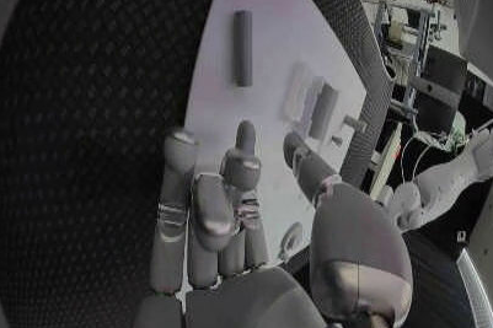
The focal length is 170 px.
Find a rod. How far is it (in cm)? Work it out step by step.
Position in the image: (242, 48)
Opposite edges: (242, 10), (242, 86)
Size in pixels = 86 - 10 = 76 px
Physical size ≈ 5.1 cm
Distance from the camera = focal length × physical size / size in pixels = 170 × 5.1 / 76 = 11.4 cm
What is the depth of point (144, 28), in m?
0.08
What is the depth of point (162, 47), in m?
0.09
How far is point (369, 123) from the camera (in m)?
0.46
